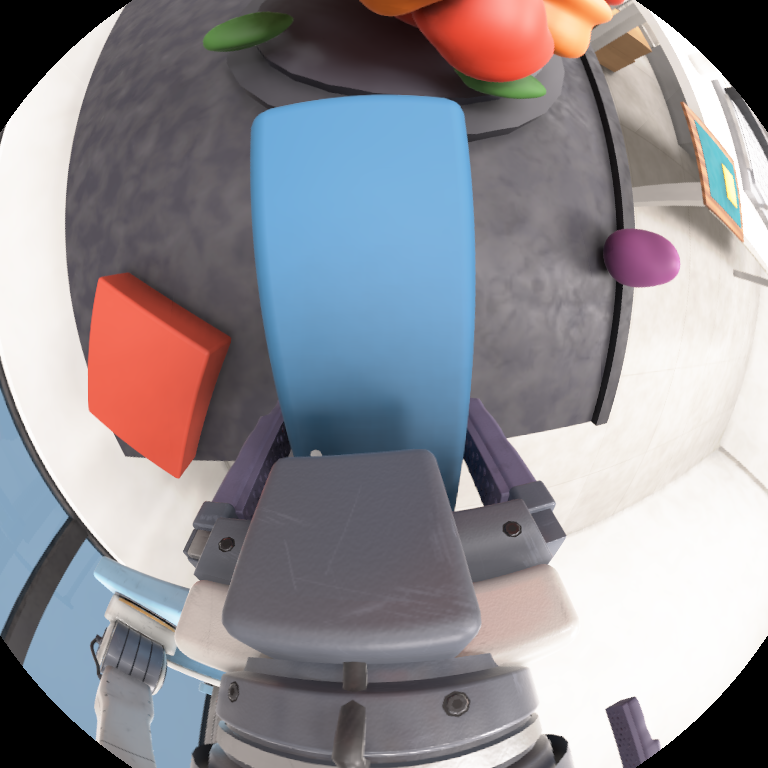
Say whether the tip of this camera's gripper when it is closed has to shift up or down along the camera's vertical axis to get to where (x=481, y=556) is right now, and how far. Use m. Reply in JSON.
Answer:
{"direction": "down", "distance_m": 0.032}

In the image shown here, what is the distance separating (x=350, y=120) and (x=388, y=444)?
3.06 inches

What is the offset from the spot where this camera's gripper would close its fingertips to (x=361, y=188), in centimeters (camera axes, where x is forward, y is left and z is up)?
(-12.3, -0.4, 4.3)

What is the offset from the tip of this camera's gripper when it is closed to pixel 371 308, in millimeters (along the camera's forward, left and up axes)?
(-112, -6, 20)

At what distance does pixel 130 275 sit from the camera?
0.232 meters

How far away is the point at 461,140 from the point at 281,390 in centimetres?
7.1

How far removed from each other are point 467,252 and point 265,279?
4.3 cm

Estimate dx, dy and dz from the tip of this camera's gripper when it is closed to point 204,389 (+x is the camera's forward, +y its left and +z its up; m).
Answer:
(0.104, 0.198, -0.003)

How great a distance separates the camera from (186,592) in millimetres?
223

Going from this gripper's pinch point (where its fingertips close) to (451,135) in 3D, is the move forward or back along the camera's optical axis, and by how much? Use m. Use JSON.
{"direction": "back", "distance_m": 0.128}

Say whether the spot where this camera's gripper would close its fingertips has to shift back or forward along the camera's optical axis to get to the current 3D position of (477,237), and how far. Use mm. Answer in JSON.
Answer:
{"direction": "forward", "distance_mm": 93}

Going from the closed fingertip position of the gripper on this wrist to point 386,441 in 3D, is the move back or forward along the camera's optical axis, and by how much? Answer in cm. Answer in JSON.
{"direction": "back", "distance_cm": 9.8}

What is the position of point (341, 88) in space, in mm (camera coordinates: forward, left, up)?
(155, 41, 287)

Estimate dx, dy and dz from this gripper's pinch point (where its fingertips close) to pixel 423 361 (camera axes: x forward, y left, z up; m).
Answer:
(-0.107, -0.018, 0.009)

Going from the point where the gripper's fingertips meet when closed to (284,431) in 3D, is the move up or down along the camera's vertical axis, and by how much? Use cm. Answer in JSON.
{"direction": "down", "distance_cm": 1.8}

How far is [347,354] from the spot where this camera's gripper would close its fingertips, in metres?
0.109

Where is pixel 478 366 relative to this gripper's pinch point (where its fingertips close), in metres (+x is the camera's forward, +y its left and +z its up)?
(0.156, -0.124, 0.025)

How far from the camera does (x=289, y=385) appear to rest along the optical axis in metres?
0.062

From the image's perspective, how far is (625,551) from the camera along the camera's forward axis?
1.549 metres

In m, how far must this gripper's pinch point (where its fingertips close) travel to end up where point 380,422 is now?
0.101
